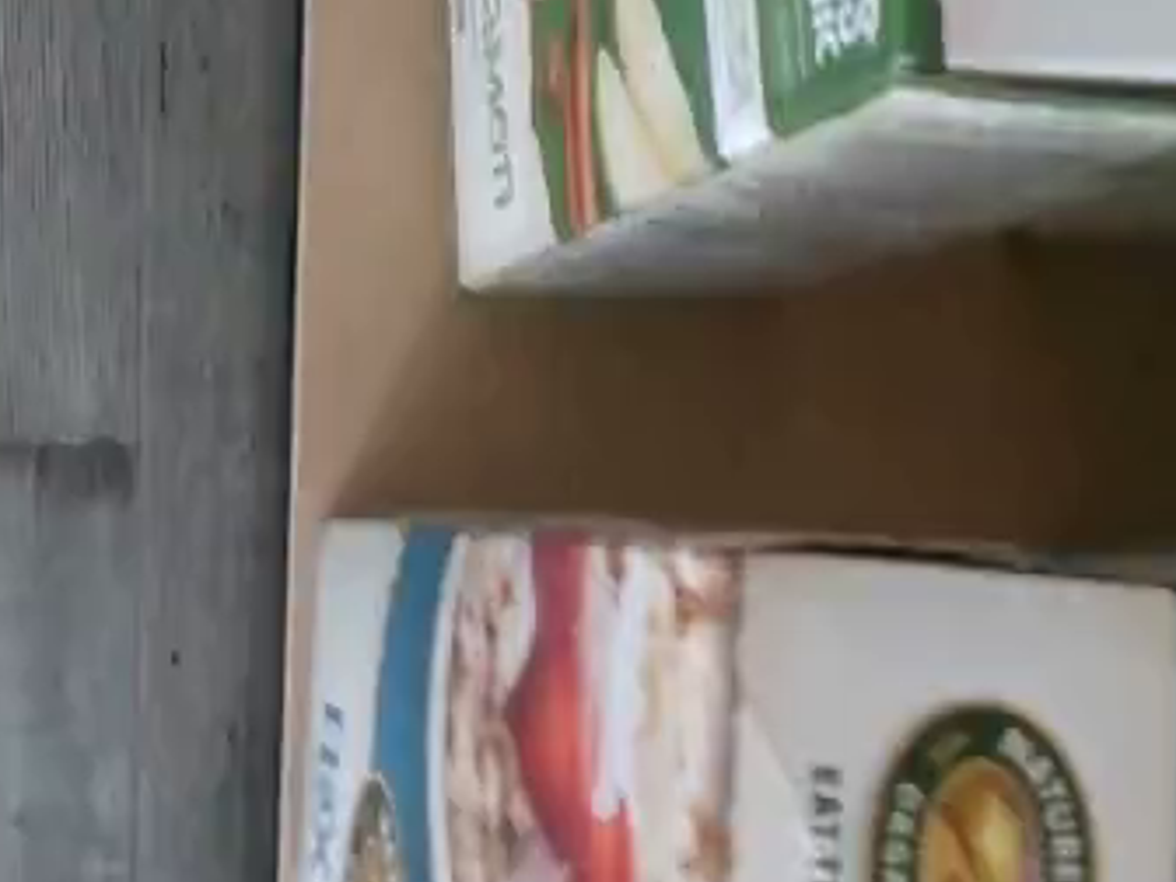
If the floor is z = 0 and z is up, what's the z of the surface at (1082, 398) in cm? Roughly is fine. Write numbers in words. eight centimetres
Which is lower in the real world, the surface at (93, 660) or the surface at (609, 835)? the surface at (93, 660)
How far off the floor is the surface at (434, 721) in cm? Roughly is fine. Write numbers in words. nineteen centimetres
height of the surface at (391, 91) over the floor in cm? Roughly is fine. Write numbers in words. eight centimetres
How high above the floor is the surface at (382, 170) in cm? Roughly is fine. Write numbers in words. eight centimetres
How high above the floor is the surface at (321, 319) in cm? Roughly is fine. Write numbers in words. eight centimetres
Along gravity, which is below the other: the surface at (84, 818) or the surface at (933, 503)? the surface at (84, 818)
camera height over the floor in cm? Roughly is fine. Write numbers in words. forty-seven centimetres
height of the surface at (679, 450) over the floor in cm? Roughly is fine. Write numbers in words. eight centimetres
